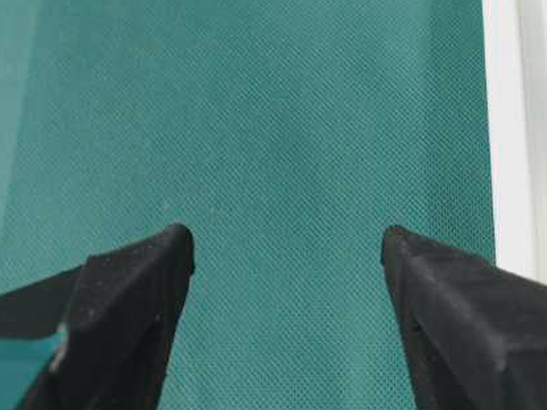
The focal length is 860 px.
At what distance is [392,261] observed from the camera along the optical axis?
14.9 centimetres

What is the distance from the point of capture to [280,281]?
0.26m

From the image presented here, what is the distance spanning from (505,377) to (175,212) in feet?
0.63

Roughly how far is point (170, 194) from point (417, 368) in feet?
0.51

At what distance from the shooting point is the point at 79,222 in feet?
0.90

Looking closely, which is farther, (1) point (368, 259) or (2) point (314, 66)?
(2) point (314, 66)

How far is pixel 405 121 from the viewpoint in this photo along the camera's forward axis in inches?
11.08

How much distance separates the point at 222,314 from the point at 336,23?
4.31 inches

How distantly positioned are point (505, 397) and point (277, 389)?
16.5 cm

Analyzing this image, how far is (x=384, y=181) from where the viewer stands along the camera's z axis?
10.79 inches

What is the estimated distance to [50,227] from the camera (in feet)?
0.90

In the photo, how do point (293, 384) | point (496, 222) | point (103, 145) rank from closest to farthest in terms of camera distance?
point (496, 222)
point (293, 384)
point (103, 145)

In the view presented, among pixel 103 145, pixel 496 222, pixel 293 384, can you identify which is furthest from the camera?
pixel 103 145

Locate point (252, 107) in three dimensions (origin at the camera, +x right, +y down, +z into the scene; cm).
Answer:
(-0.7, -3.2, 28.6)

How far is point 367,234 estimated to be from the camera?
268 millimetres

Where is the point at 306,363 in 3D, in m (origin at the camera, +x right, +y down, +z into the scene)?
(0.010, 0.047, 0.254)

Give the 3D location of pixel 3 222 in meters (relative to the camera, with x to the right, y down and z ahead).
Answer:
(-0.086, 0.005, 0.276)

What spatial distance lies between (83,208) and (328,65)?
9.4 cm

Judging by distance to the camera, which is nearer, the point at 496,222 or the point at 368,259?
the point at 496,222

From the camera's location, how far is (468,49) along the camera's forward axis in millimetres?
290

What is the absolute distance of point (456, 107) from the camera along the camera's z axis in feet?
0.93

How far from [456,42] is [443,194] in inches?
2.22

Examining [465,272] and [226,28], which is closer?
[465,272]
